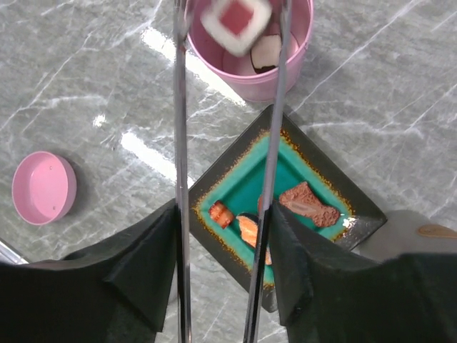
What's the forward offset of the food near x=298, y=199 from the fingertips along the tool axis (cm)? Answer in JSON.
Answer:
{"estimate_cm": 12.8}
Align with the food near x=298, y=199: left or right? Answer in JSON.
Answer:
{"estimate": "right"}
